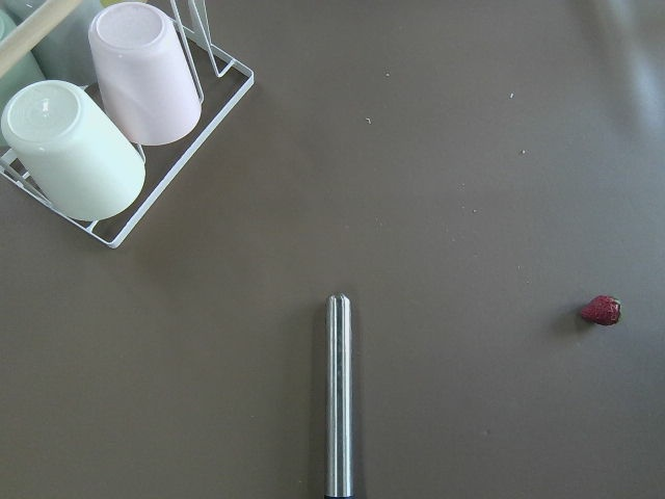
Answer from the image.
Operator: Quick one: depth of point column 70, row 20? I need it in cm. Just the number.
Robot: 34.8
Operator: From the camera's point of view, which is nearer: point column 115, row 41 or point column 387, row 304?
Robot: point column 115, row 41
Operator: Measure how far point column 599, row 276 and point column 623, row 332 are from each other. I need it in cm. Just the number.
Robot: 6.2
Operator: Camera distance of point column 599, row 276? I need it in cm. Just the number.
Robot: 51.4
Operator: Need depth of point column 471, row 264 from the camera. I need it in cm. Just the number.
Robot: 49.6
